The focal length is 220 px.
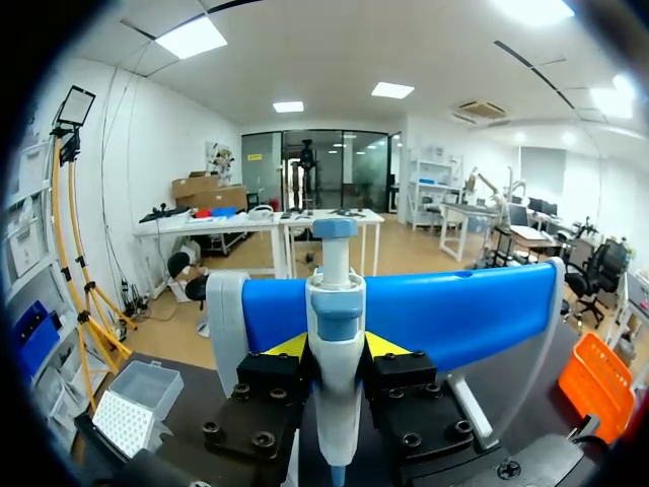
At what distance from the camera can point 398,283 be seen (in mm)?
113

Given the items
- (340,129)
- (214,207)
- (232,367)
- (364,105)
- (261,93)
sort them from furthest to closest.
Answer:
1. (340,129)
2. (364,105)
3. (261,93)
4. (214,207)
5. (232,367)

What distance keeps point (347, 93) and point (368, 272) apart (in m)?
3.136

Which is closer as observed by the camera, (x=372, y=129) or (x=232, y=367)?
(x=232, y=367)

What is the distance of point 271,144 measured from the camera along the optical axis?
5008 mm

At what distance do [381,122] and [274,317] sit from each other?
6.040m

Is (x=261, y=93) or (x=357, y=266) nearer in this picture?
(x=357, y=266)

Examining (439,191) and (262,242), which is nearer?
(262,242)

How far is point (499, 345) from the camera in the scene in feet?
0.397

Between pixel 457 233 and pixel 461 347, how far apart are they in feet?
14.912

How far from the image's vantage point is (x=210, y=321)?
97 mm

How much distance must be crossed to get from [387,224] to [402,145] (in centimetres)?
188.3

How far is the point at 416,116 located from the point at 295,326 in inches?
196.52

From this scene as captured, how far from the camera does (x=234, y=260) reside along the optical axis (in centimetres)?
272.8

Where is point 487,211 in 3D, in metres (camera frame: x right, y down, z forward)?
(2.207, -0.620, 2.531)

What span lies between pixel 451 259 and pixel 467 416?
2964mm

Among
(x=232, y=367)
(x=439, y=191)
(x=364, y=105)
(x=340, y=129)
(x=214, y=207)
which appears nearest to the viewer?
(x=232, y=367)

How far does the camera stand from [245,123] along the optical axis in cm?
452.0

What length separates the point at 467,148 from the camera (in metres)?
3.857

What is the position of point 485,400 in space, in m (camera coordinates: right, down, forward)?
(0.260, 0.254, 0.240)

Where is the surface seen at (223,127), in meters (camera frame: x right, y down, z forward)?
(-2.453, -2.783, 3.661)

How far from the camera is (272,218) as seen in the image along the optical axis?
5.262ft

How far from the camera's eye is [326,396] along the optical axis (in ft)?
0.285
